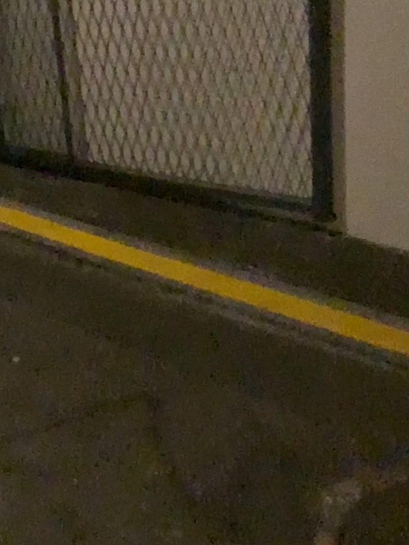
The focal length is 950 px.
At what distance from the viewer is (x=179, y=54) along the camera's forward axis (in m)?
4.35

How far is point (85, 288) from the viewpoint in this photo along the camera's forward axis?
3.78 m

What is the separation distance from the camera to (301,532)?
233 centimetres

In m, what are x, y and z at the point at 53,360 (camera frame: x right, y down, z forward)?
(-0.51, 0.30, 3.25)

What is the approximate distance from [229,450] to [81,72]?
2.78m

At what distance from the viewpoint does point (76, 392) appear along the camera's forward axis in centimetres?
303

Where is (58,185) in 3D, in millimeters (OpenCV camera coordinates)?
(-769, -461, 4960)

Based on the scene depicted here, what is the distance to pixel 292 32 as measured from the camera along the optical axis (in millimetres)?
3862

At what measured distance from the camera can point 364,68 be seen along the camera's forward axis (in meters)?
3.68

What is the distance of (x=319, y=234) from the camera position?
158 inches

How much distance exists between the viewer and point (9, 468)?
2643 millimetres

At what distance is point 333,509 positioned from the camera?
7.88 ft

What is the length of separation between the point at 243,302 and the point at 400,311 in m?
0.57

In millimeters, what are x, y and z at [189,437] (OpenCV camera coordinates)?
(-44, 476, 2760)

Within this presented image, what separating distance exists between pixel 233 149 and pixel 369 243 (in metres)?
0.81
